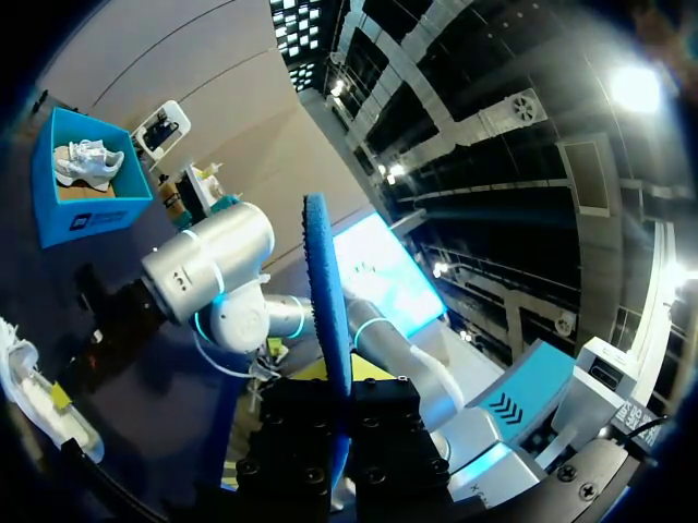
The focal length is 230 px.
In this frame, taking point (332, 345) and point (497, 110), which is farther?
point (497, 110)

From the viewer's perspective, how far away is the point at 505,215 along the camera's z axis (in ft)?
13.531

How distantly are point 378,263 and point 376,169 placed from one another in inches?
251.43

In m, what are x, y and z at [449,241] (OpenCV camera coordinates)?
(3.131, -0.781, 6.518)

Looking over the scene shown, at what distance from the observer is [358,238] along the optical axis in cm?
196.3

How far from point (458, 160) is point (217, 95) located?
501.8cm

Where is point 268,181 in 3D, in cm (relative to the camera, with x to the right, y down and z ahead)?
(-80.1, -87.8, 216.0)

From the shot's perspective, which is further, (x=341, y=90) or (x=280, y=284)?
(x=341, y=90)

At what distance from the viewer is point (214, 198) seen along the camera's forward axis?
154.6 cm

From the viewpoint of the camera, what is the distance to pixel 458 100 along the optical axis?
3.395 m

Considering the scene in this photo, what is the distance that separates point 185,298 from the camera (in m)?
0.210

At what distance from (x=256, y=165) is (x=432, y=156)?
4771 mm

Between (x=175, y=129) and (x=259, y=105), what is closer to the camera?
(x=175, y=129)

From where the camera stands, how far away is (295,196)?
219.2 centimetres

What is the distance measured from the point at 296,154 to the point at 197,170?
1057 mm

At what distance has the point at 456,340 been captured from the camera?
3.106m

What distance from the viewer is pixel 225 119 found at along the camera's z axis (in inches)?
71.53

